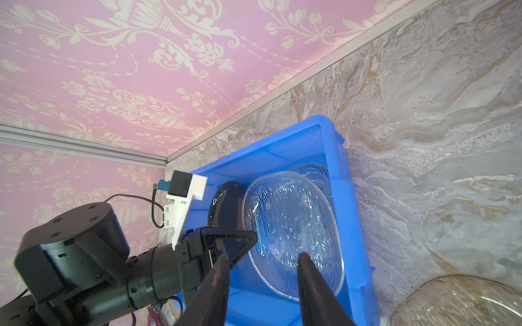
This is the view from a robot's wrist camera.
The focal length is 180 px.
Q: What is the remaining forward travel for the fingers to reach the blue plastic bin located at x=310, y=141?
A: About 18.0 centimetres, forward only.
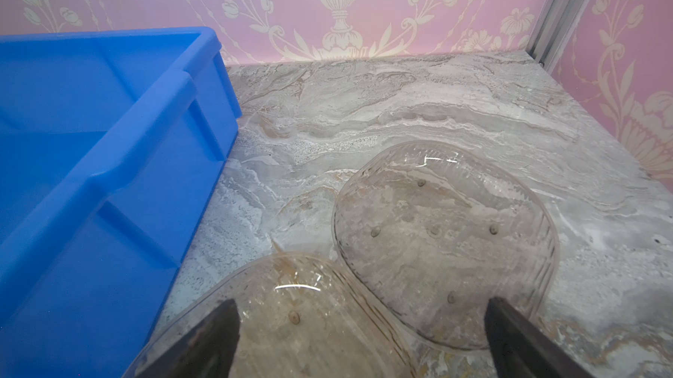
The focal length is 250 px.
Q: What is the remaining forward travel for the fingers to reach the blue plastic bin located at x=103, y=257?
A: About 3.0 centimetres, forward only.
